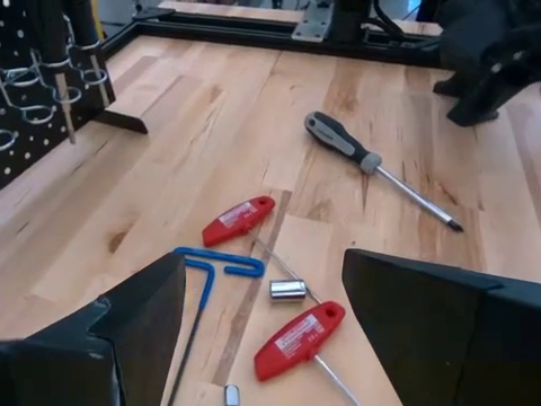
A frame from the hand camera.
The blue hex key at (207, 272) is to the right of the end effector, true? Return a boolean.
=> False
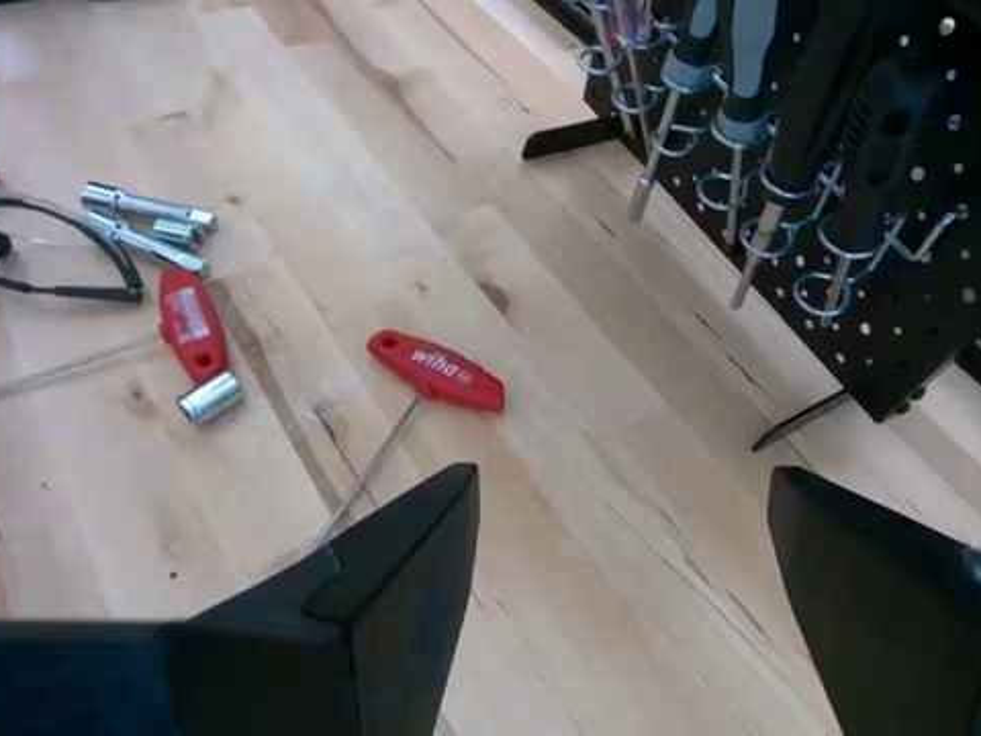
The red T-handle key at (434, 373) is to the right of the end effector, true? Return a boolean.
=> False
